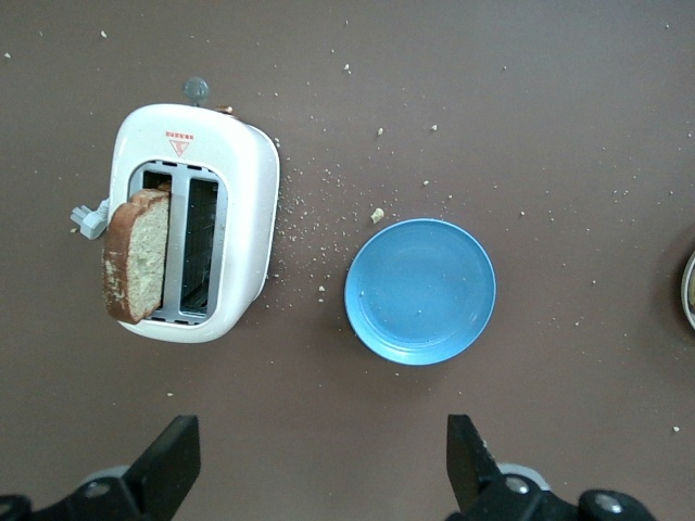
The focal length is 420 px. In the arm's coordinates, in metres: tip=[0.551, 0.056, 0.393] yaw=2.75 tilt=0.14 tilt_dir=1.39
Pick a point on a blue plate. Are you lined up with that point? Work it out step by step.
Blue plate: at (420, 287)
Spot straight below the gripper: (333, 244)
Gap right in the image ≈ 0.115 m
Gap up in the image ≈ -0.059 m
Image right, in the arm's axes = (cos(yaw), sin(yaw)) = (cos(2.75), sin(2.75)) = (-0.924, 0.382)
Image up, in the arm's axes = (-sin(yaw), cos(yaw)) = (-0.382, -0.924)
Move = gap right · image right + gap up · image up = 0.115 · (-0.924, 0.382) + (-0.059) · (-0.382, -0.924) = (-0.084, 0.098) m
New position = tip + move = (0.551, 0.056) + (-0.084, 0.098) = (0.467, 0.154) m
Length of the move = √((-0.084)² + 0.098²) = 0.129 m
Lined up (within 0.02 m)? 0.129 ≥ 0.02, so no
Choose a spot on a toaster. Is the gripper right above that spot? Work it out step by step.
Toaster: at (218, 162)
Spot straight below the gripper: (333, 244)
Gap right in the image ≈ -0.096 m
Gap up in the image ≈ 0.104 m
Image right, in the arm's axes = (cos(yaw), sin(yaw)) = (cos(2.75), sin(2.75)) = (-0.924, 0.382)
Image up, in the arm's axes = (-sin(yaw), cos(yaw)) = (-0.382, -0.924)
Move = gap right · image right + gap up · image up = -0.096 · (-0.924, 0.382) + 0.104 · (-0.382, -0.924) = (0.049, -0.133) m
New position = tip + move = (0.551, 0.056) + (0.049, -0.133) = (0.600, -0.077) m
Length of the move = √(0.049² + (-0.133)²) = 0.142 m
Lined up (within 0.02 m)? 0.142 ≥ 0.02, so no
